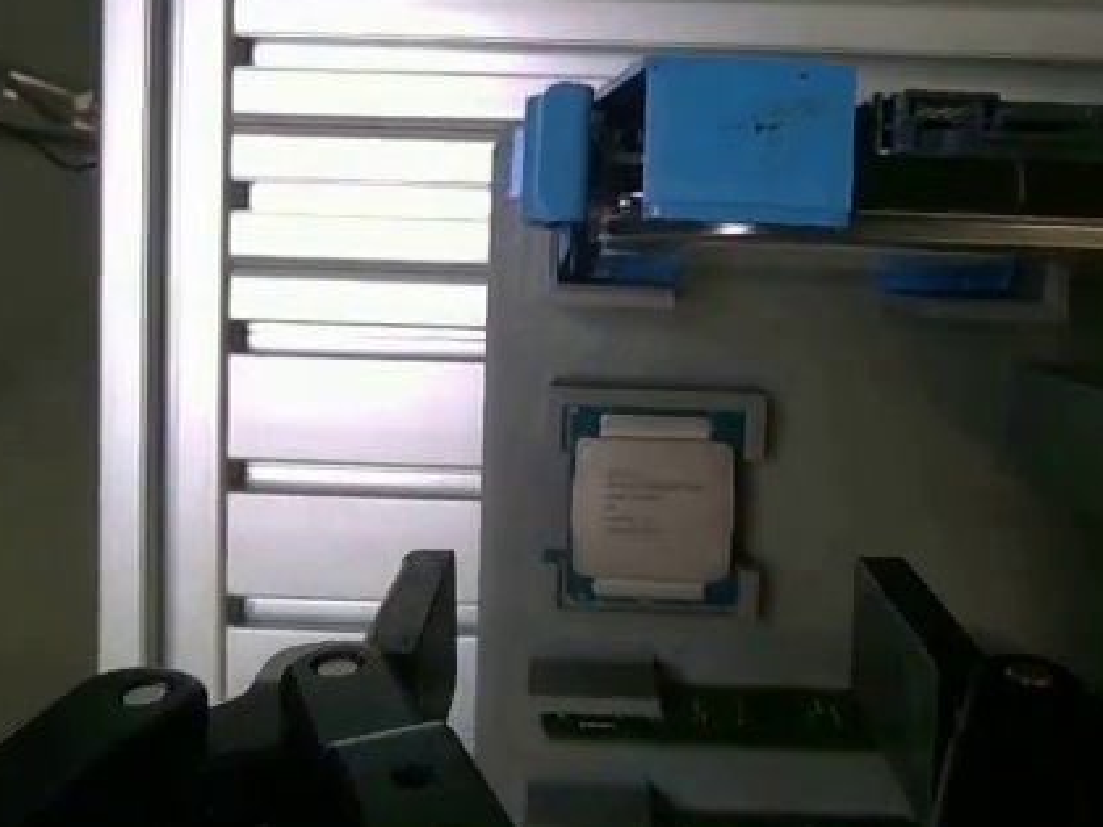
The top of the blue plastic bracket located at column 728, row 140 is 0.16 m above the work surface.
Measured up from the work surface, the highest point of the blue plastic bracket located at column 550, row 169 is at 0.16 m.
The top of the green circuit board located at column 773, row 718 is 0.02 m above the work surface.
